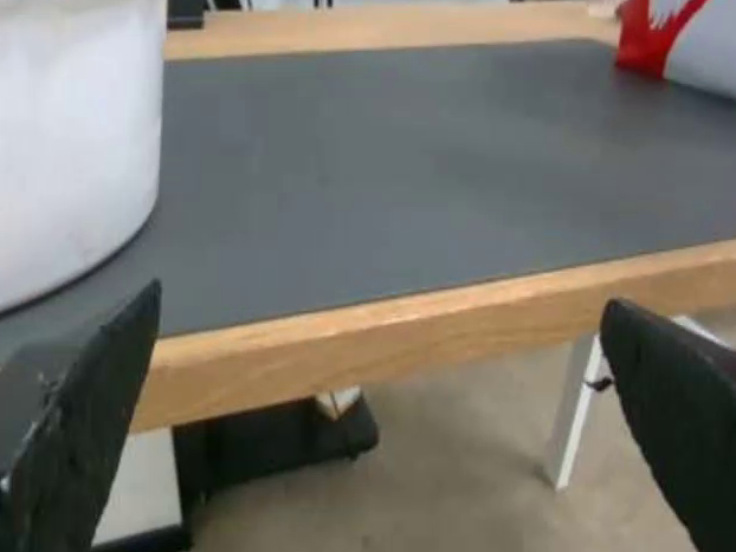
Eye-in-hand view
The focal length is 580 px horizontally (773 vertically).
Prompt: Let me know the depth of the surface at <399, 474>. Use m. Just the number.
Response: 1.275

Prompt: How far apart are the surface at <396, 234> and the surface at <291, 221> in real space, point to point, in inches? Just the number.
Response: 2.1

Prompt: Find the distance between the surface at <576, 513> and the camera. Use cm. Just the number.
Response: 122.1

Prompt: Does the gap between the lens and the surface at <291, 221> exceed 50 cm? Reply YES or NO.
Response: NO

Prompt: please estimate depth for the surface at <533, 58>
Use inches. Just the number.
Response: 24.3

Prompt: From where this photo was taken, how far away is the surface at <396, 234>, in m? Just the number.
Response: 0.293

